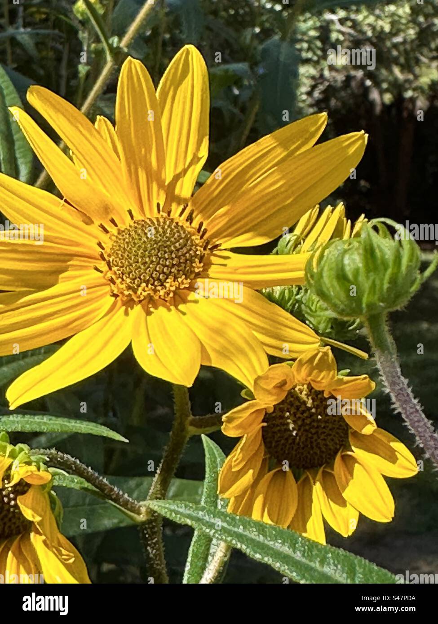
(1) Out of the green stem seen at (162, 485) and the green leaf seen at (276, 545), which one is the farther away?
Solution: green stem
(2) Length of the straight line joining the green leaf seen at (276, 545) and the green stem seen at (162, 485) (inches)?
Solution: 2
